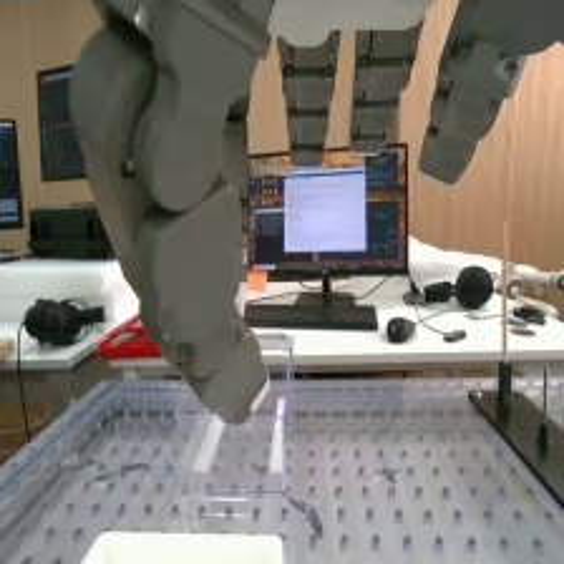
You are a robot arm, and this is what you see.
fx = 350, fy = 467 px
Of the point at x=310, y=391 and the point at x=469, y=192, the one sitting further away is the point at x=469, y=192.
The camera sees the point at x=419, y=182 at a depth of 246.8 centimeters.
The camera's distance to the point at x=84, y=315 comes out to 91.8 centimeters.
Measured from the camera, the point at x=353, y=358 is 78.2 centimeters away.
